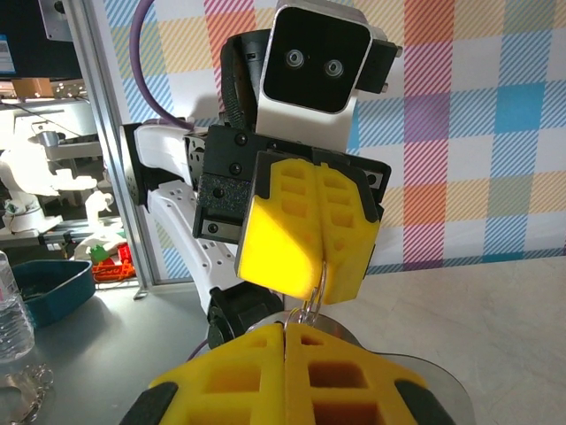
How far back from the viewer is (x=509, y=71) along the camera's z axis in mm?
634

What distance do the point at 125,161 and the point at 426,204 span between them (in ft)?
1.886

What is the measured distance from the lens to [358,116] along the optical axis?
660 mm

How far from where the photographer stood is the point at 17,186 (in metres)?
0.913

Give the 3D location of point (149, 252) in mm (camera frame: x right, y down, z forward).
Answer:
(-280, 84, 746)

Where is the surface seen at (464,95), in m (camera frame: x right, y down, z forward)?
(0.349, -0.223, 0.648)

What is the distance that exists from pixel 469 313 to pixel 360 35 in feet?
1.789

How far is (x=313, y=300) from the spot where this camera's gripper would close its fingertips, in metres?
0.022

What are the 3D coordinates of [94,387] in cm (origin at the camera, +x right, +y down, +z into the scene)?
(-26.4, 24.8, 49.1)

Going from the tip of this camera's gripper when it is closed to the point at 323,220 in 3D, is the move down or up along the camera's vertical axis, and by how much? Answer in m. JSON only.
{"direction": "up", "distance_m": 0.032}

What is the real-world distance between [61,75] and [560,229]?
1.121 metres

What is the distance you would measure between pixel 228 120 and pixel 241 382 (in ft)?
0.788

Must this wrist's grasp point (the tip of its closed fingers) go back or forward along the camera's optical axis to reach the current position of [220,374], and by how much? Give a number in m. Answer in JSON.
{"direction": "back", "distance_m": 0.023}

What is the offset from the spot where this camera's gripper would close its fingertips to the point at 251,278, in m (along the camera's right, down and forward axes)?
(-0.012, -0.011, 0.035)

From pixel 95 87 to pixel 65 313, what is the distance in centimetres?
43.1

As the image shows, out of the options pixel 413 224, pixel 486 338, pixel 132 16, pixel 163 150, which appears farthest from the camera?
pixel 413 224

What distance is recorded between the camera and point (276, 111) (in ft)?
0.580

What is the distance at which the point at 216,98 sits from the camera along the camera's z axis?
65.7 cm

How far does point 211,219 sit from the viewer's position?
188mm

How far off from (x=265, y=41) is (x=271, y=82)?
0.235 feet

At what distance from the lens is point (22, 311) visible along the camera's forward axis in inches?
22.77

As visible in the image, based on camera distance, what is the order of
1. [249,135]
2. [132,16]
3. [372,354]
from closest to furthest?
1. [372,354]
2. [249,135]
3. [132,16]

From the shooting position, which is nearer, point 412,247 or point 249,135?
point 249,135

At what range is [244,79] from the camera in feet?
0.772

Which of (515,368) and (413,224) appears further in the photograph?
(413,224)

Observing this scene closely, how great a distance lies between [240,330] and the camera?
0.385m

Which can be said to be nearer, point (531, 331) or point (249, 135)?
point (249, 135)
